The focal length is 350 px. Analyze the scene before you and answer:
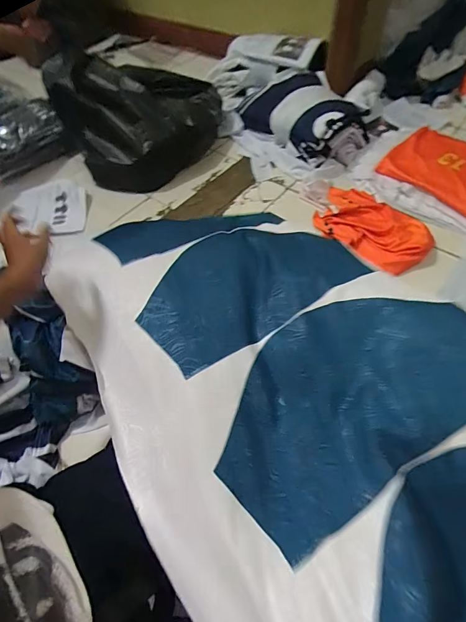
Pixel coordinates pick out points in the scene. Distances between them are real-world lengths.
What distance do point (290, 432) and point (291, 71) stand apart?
1.271 meters

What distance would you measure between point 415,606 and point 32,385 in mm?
642

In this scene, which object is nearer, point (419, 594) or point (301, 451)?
point (419, 594)

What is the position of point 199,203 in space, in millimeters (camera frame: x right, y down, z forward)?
(-99, -314, 1027)

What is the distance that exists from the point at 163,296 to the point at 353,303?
0.332 metres

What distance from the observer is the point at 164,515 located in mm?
444

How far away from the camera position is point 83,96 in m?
1.059

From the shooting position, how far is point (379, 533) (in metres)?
0.413

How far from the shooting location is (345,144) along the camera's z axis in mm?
1054

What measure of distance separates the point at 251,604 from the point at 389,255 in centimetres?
76.1

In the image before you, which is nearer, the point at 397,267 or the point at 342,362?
the point at 342,362

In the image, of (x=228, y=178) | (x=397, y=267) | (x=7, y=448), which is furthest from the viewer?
(x=228, y=178)

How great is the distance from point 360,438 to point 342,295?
228 millimetres

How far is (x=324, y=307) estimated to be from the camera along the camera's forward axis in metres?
0.593

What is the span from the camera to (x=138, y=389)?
0.554 metres

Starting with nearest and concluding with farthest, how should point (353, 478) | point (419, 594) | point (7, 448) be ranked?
point (419, 594) → point (353, 478) → point (7, 448)

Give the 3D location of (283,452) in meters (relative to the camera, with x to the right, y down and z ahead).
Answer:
(0.071, 0.199, 0.493)

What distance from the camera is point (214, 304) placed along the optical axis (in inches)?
24.69

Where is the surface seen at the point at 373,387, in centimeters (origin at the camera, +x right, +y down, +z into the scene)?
(20.7, 11.2, 51.6)

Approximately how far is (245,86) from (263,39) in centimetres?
17.4

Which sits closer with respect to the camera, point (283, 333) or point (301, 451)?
point (301, 451)

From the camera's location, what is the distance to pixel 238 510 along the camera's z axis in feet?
1.479

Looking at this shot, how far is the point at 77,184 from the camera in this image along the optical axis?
1.050 meters
